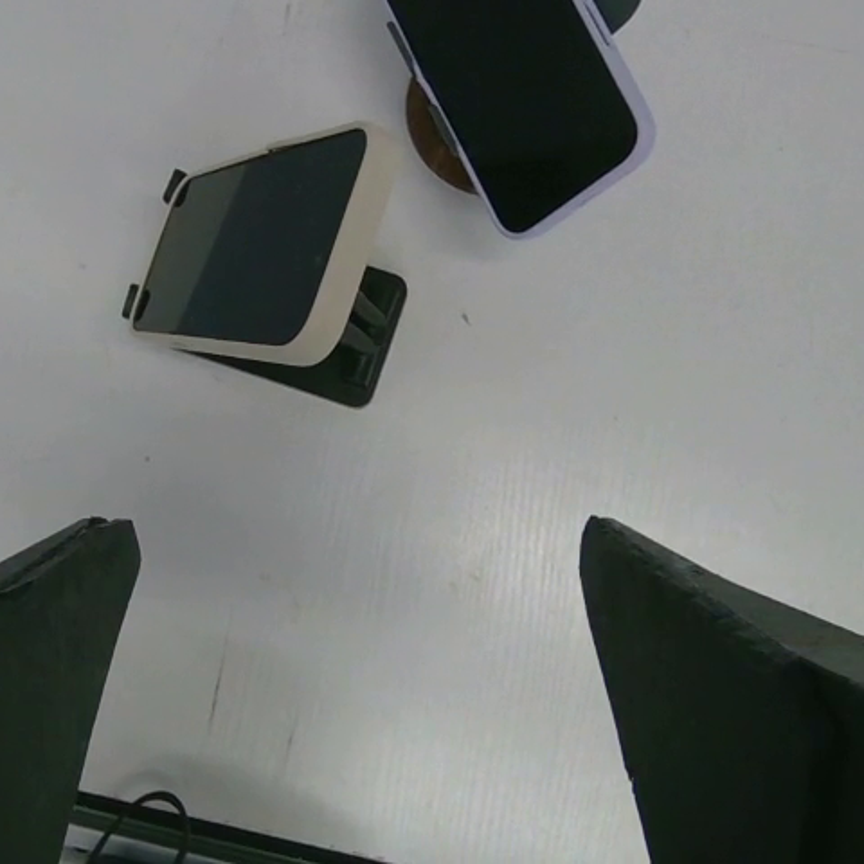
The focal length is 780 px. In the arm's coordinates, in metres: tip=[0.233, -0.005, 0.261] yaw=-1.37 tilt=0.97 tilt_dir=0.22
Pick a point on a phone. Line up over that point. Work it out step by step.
Phone: pixel (261, 256)
Spot straight below the gripper: (375, 520)
Offset right in the picture ~ -0.036 m
Offset up in the picture ~ 0.089 m
Picture right, in the arm's axes = (cos(yaw), sin(yaw)) = (cos(-1.37), sin(-1.37)) = (0.199, -0.980)
Picture up, in the arm's axes = (-sin(yaw), cos(yaw)) = (0.980, 0.199)
Move = offset right * picture right + offset up * picture up = -0.036 * (0.199, -0.980) + 0.089 * (0.980, 0.199) = (0.080, 0.053) m
New position = tip + move = (0.233, -0.005) + (0.080, 0.053) = (0.313, 0.048) m
Distance to move = sqrt(0.080**2 + 0.053**2) = 0.096 m
Lined up before moving (within 0.02 m)? 0.096 >= 0.02, so no
